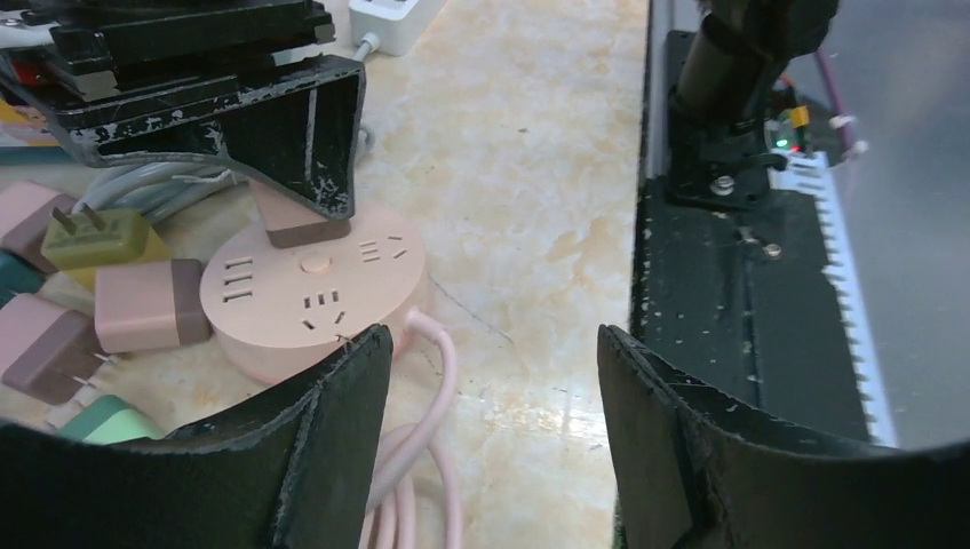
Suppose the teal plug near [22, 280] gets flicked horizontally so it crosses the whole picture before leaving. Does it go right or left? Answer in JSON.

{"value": "right"}

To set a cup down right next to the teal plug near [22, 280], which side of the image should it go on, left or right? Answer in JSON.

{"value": "left"}

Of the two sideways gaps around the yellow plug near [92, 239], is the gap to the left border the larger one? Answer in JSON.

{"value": "no"}

